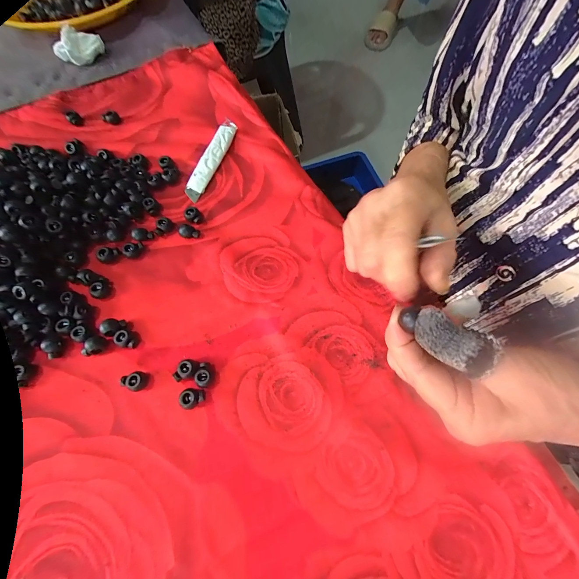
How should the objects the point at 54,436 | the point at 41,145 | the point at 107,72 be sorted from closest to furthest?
the point at 54,436 < the point at 41,145 < the point at 107,72

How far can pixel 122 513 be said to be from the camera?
0.194m

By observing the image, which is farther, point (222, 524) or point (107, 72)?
point (107, 72)

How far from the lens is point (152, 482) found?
0.659 feet

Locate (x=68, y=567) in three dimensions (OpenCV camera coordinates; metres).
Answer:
(-0.146, 0.183, 0.182)

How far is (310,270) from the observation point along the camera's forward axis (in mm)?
256

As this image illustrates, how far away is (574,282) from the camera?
0.178 meters

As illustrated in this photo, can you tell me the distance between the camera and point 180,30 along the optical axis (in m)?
0.412

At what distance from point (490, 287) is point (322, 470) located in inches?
7.56

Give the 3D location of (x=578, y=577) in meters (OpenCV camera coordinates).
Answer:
(0.181, 0.180, 0.173)

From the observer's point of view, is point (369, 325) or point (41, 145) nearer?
point (369, 325)

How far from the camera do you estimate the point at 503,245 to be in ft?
0.675

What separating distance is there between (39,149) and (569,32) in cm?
46.0

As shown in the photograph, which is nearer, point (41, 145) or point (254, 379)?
point (254, 379)

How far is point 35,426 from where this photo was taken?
0.703 ft

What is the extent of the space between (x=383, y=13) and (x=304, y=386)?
1471 millimetres

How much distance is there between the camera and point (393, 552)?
0.182 m

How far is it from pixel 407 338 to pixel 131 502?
0.731 ft

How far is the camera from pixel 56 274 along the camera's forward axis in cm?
24.8

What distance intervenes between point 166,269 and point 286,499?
21.4cm

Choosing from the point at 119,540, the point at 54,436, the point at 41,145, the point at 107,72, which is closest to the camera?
the point at 119,540

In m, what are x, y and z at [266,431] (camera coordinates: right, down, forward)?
(-0.018, 0.110, 0.215)

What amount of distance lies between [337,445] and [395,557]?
72 millimetres
